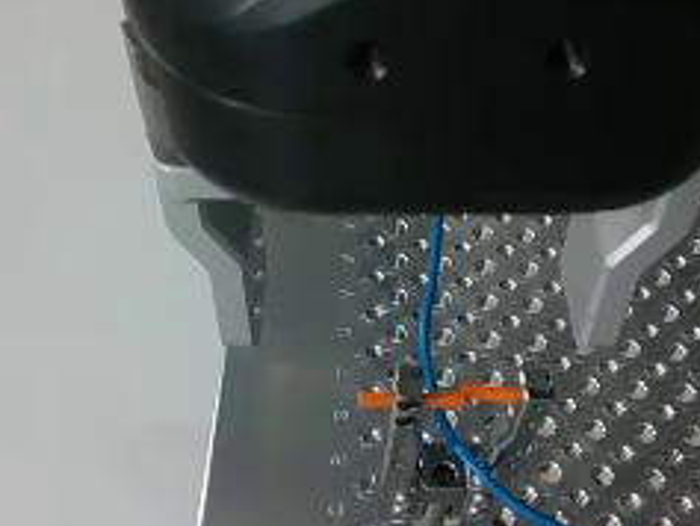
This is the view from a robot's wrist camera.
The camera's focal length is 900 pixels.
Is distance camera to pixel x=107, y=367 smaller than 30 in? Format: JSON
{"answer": true}

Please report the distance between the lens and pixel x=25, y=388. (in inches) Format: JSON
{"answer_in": 14.7}

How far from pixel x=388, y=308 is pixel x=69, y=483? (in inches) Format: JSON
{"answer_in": 5.8}

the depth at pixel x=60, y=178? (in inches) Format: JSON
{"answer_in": 18.0}

